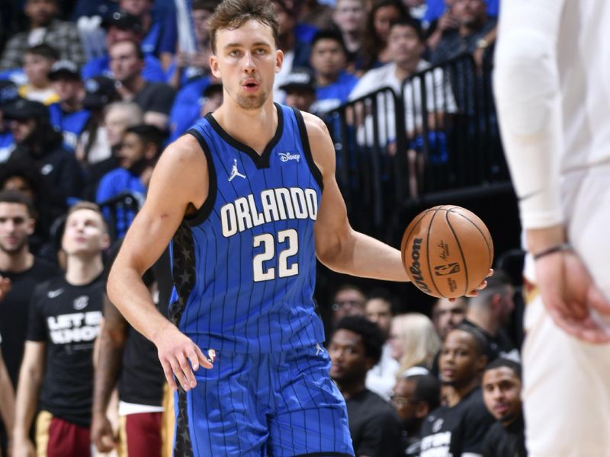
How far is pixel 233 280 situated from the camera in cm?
780

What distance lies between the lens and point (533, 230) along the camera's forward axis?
16.7 ft

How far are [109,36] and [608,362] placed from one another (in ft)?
65.0

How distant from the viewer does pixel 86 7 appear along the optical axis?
27.4 m

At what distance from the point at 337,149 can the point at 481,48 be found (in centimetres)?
162

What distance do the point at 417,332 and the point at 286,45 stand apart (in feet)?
21.9

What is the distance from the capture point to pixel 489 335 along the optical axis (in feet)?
47.6

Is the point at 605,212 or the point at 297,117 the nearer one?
the point at 605,212

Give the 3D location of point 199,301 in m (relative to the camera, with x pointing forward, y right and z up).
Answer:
(7.82, -0.36, -0.25)

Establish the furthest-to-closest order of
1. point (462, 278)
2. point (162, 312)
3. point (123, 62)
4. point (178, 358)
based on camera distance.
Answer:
1. point (123, 62)
2. point (162, 312)
3. point (462, 278)
4. point (178, 358)

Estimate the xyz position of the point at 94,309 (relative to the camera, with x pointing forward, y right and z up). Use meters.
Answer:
(15.18, -1.41, -0.54)

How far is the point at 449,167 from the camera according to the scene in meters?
17.6

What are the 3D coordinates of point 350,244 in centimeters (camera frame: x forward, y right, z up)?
(857, 17, -6)

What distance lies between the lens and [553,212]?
5039 millimetres

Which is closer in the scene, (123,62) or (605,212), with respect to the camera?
(605,212)

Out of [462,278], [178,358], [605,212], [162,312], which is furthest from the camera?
[162,312]

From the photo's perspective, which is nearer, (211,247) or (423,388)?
(211,247)

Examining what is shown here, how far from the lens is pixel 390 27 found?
62.0ft

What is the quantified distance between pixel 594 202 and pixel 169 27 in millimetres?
20620

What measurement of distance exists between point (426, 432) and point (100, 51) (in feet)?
47.8

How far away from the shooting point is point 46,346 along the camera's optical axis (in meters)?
15.6

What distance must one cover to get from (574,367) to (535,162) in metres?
0.48

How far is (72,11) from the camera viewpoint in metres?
29.5
